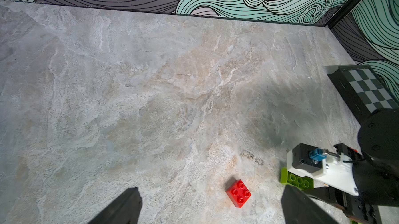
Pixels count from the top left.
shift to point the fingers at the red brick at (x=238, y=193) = 0.050 m right / 0.161 m down
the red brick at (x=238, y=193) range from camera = 0.269 m
